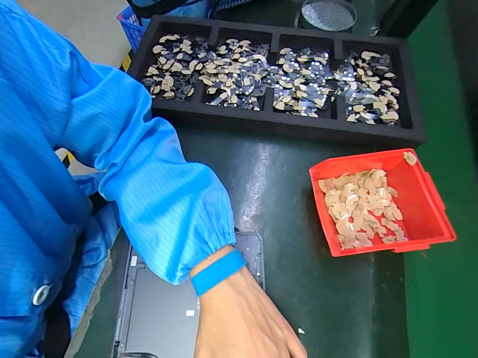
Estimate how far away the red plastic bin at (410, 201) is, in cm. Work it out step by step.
Edges: (317, 212), (440, 195)
True size ≈ 16.6 cm
Size in the image = sqrt((440 - 317)^2 + (212 - 195)^2) = 124 px
Focal length ≈ 220 px
Depth = focal length * true size / size in the image = 220 * 16.6 / 124 = 29.5 cm
